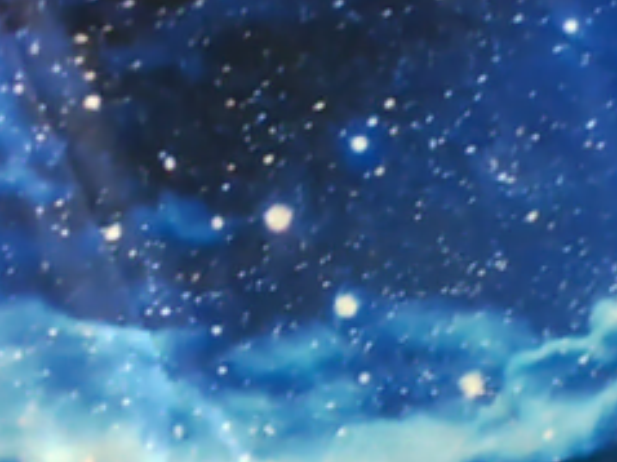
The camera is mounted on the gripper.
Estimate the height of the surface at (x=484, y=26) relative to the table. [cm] 0.0cm
